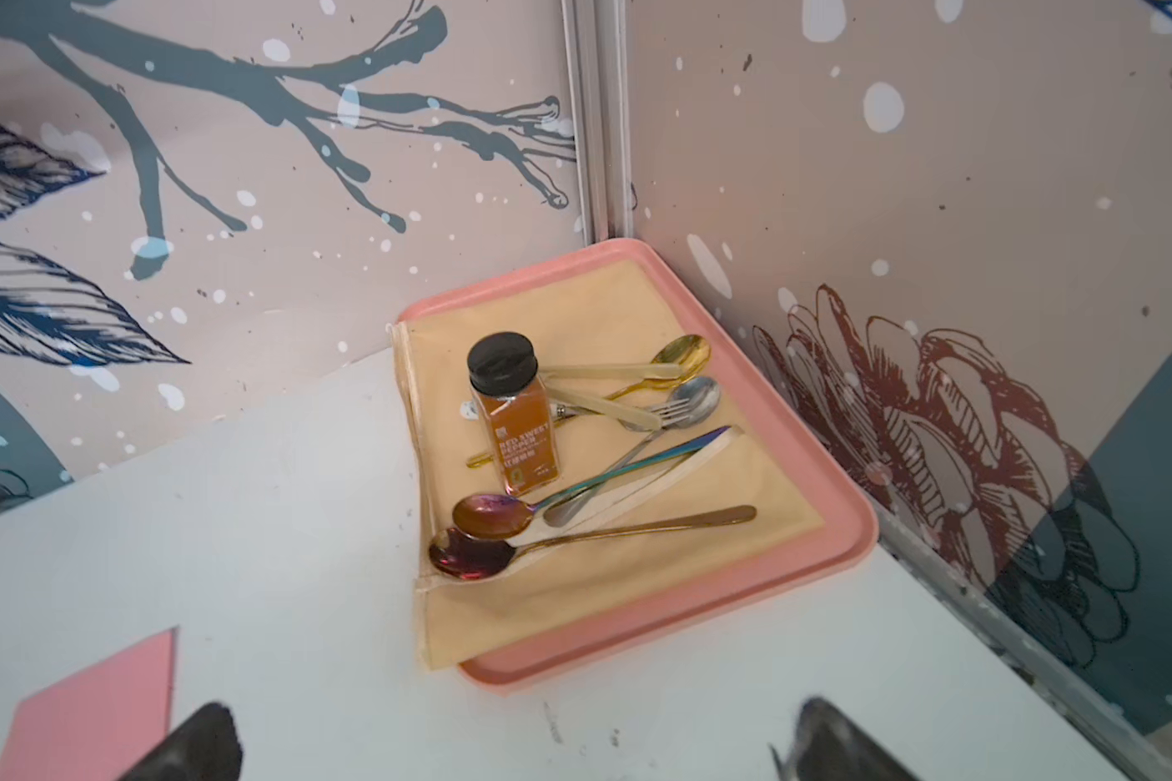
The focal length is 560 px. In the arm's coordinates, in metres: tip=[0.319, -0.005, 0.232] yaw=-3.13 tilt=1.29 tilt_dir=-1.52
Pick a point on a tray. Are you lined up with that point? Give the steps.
Tray: pixel (657, 615)
Where the gripper would land if it went straight down: below the picture
Offset right in the picture ≈ 0.048 m
Offset up in the picture ≈ 0.130 m
Picture right, in the arm's axes = (cos(yaw), sin(yaw)) = (cos(-3.13), sin(-3.13)) = (-1.000, -0.012)
Picture up, in the arm's axes = (-sin(yaw), cos(yaw)) = (0.012, -1.000)
Move = offset right · picture right + offset up · picture up = 0.048 · (-1.000, -0.012) + 0.130 · (0.012, -1.000) = (-0.046, -0.131) m
Goal = tip + move = (0.319, -0.005) + (-0.046, -0.131) = (0.273, -0.136) m
Length of the move = √((-0.046)² + (-0.131)²) = 0.139 m
Lined up (within 0.02 m)? 0.139 ≥ 0.02, so no
